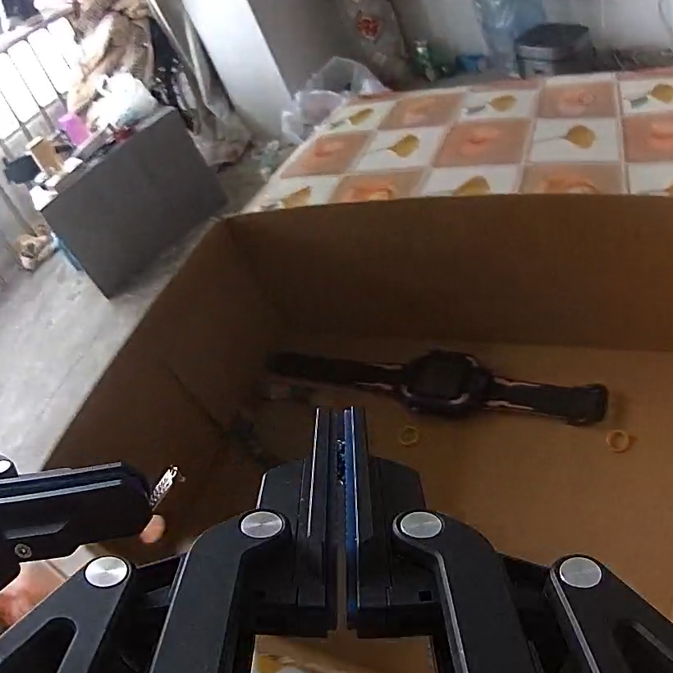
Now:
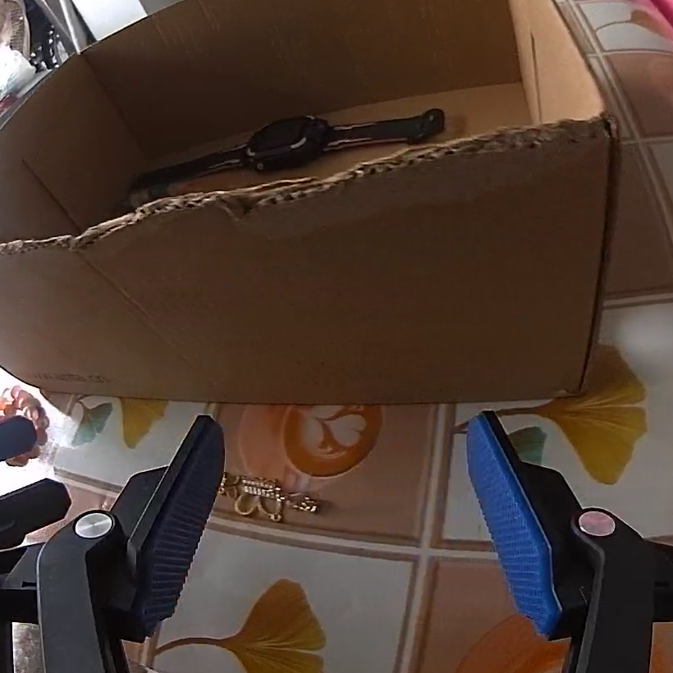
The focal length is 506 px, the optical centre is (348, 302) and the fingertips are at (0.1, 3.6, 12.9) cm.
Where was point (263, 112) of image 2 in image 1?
[417, 322]
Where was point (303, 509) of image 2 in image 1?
out of view
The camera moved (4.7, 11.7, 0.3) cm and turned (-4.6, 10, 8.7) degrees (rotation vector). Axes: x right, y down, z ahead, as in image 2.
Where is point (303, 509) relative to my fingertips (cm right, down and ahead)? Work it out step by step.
In image 1: out of view, so can't triangulate
Estimated depth: about 16.7 cm
Right of the camera: about -1.6 cm
Down from the camera: about 7.3 cm
Offset = (right, down, depth) - fingertips = (-1.6, 7.3, 16.7) - (0.1, 3.6, 12.9) = (-1.7, 3.7, 3.8) cm
Is that point where the fingertips would close? no
